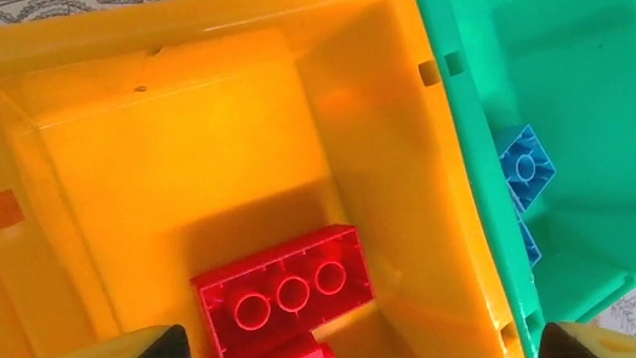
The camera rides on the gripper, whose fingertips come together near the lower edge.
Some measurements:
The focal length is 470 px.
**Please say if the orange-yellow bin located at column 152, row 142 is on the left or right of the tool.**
Left.

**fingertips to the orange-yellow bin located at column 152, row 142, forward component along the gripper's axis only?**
9.3 cm.

